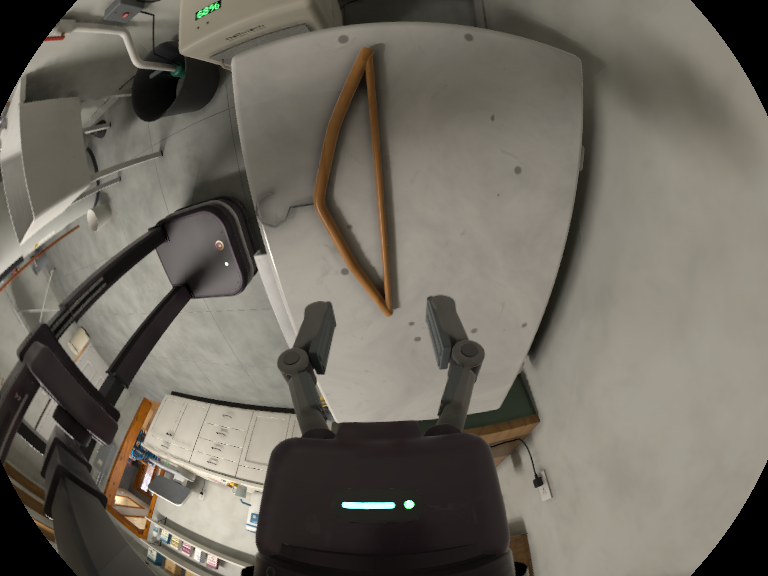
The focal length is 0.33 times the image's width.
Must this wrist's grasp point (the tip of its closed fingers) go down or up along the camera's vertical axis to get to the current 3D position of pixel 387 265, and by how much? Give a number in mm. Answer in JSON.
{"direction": "up", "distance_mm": 49}

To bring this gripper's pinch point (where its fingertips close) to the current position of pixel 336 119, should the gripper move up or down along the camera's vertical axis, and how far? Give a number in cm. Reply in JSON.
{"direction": "up", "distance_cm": 21.8}

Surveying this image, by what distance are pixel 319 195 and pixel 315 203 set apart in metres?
0.01

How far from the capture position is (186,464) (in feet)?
4.89

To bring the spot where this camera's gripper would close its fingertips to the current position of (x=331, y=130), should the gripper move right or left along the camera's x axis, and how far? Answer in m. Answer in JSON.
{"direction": "left", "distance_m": 0.062}

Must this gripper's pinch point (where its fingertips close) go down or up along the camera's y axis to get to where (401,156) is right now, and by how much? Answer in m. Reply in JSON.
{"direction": "up", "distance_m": 0.186}

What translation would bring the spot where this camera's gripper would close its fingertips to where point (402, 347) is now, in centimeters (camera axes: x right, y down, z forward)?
(3.9, 10.2, 37.5)

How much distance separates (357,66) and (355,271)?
0.933ft

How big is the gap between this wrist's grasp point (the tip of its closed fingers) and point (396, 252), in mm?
267

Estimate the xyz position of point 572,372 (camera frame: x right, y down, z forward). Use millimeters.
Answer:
(527, 236, 545)

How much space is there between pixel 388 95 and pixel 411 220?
176mm

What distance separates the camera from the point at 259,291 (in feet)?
4.72

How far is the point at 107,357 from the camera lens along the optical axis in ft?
6.80

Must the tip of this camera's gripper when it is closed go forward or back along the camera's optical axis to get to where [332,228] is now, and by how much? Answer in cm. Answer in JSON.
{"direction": "forward", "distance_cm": 21.8}

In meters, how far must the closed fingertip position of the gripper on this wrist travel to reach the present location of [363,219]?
0.26

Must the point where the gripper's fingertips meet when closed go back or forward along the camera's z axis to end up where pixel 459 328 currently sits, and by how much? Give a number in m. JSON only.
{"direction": "back", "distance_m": 0.018}

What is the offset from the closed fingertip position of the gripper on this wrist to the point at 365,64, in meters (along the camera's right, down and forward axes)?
(-0.020, -0.280, 0.098)

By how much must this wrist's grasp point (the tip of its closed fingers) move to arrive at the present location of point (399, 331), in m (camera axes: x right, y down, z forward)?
(0.031, 0.065, 0.349)

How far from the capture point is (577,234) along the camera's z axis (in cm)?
51.3

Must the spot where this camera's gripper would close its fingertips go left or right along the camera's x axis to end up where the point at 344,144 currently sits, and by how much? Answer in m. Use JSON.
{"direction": "left", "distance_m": 0.049}
